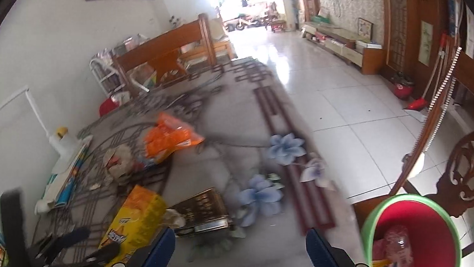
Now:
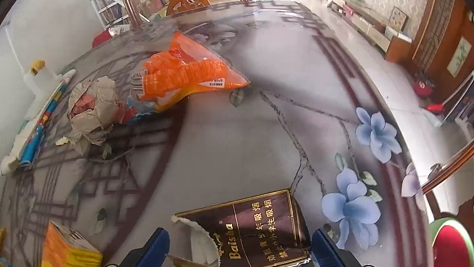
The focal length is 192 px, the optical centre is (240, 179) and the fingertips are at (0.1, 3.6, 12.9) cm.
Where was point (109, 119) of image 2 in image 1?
[130, 169]
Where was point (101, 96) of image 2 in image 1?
[123, 157]
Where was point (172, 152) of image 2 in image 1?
[165, 184]
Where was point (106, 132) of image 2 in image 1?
[129, 177]
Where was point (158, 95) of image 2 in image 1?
[155, 155]
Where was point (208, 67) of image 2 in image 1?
[180, 134]
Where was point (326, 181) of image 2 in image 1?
[243, 184]
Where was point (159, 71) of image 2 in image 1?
[153, 141]
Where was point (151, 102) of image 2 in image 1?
[152, 159]
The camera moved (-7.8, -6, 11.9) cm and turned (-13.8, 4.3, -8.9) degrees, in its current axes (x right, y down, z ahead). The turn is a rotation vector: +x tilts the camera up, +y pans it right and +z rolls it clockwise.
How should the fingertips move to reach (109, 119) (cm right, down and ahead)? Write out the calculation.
Same point in image 1: (130, 169)
Lens distortion: too large to triangulate
Depth ≈ 14.3 cm
Right of the camera ≈ -12.4 cm
Down from the camera ≈ -5.7 cm
From the fingertips = (right, down, depth) − fingertips = (-12.4, -5.7, 14.3) − (0.1, 3.6, 12.9) = (-12.5, -9.3, 1.4) cm
Between the fingers? no
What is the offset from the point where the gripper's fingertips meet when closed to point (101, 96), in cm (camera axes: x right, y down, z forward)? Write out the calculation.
Same point in image 1: (123, 157)
Lens distortion: too large to triangulate
Depth ≈ 13.6 cm
Right of the camera ≈ -13.5 cm
Down from the camera ≈ -8.0 cm
From the fingertips = (right, down, depth) − fingertips = (-13.5, -8.0, 13.6) − (0.1, 3.6, 12.9) = (-13.6, -11.6, 0.7) cm
Between the fingers? no
